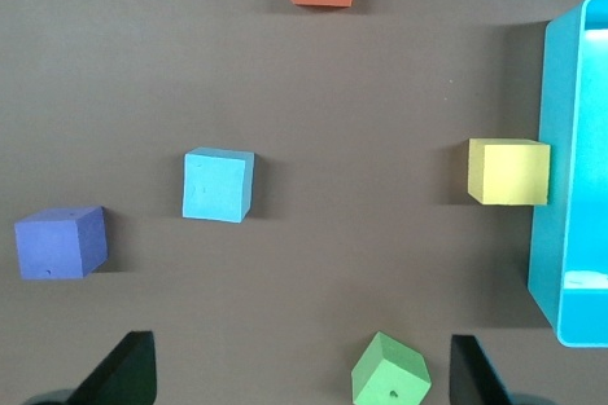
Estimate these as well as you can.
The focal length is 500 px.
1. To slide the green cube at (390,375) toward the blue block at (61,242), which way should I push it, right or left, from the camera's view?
left
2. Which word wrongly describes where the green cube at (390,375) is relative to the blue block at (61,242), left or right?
left
